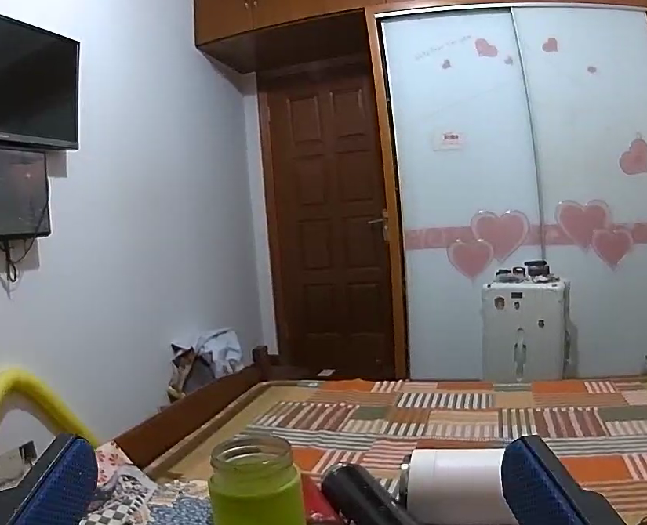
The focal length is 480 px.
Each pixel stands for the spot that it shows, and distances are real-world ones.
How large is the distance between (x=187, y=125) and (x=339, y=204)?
1062 millimetres

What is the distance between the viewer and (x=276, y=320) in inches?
125.93

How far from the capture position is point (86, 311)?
164.6cm

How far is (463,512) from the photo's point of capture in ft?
1.389

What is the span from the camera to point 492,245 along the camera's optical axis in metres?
2.217

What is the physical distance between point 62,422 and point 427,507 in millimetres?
1424

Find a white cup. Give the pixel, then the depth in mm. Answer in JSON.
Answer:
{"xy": [459, 475], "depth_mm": 434}

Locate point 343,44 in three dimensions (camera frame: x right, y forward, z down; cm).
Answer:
(12.9, 271.4, -131.5)

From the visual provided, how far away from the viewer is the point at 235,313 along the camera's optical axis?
2.854m

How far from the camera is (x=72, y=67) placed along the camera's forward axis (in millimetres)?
1492

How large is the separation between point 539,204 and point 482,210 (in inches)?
11.16

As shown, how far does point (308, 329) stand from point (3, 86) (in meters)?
2.352

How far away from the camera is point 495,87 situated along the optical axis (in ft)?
7.048

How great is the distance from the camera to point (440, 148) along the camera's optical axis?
2259 millimetres

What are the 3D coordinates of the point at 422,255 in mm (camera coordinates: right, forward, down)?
(478, 2326, -40)

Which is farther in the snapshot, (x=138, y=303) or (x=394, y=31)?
(x=394, y=31)

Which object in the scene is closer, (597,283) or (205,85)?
(597,283)
